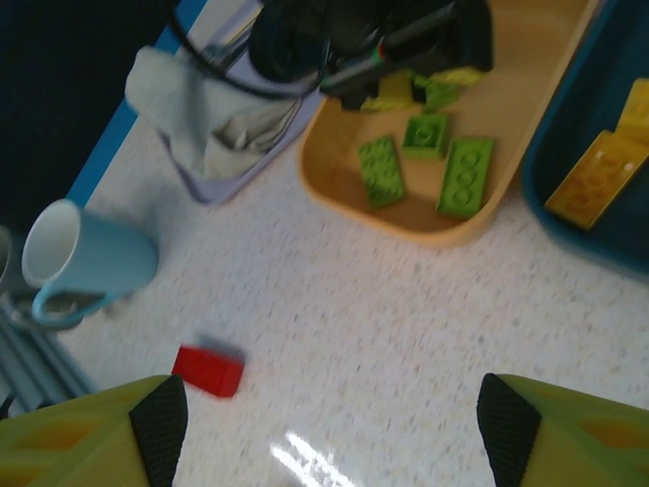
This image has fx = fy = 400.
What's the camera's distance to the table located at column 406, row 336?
310 millimeters
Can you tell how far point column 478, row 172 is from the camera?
308 millimeters
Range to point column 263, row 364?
357 millimeters
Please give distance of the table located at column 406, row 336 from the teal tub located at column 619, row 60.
260 millimeters
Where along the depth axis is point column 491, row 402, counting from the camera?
87 millimeters
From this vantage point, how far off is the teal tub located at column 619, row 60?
291 millimeters
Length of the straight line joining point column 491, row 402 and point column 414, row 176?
273 millimeters
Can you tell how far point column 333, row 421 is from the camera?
316 millimeters
